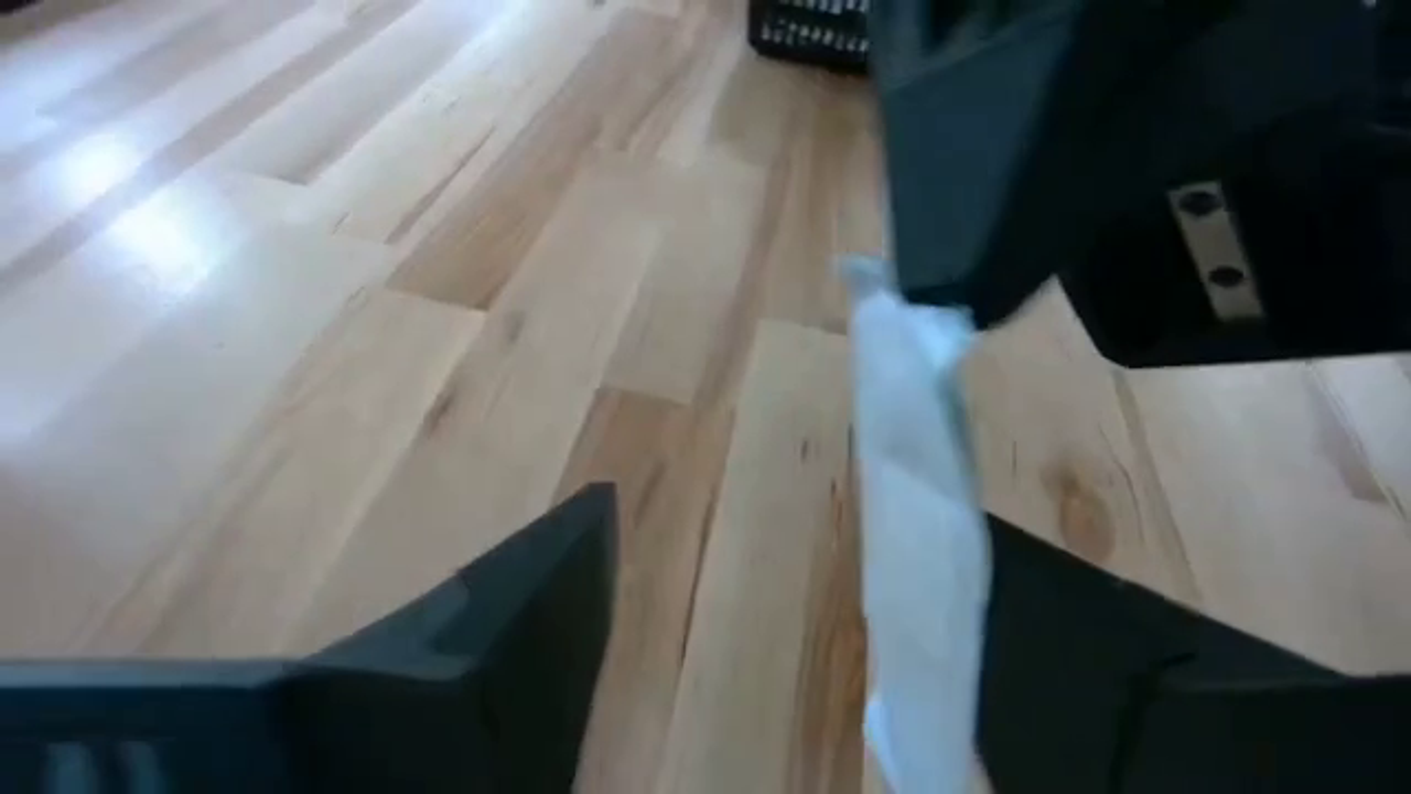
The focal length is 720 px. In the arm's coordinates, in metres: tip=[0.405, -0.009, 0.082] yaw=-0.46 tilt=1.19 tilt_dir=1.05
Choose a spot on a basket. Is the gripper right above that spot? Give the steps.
Basket: at (805, 40)
Going straight down, the gripper lands at: (695, 753)
Offset right in the image: about 0.053 m
Offset up in the image: about 0.415 m
Image right, in the arm's axes = (cos(yaw), sin(yaw)) = (cos(-0.46), sin(-0.46)) = (0.896, -0.444)
Image up, in the arm's axes = (-sin(yaw), cos(yaw)) = (0.444, 0.896)
Move = offset right * image right + offset up * image up = 0.053 * (0.896, -0.444) + 0.415 * (0.444, 0.896) = (0.232, 0.348) m
Goal = tip + move = (0.405, -0.009) + (0.232, 0.348) = (0.637, 0.339) m
Length of the move = sqrt(0.232^2 + 0.348^2) = 0.418 m
Lined up (within 0.02 m)? 0.418 >= 0.02, so no
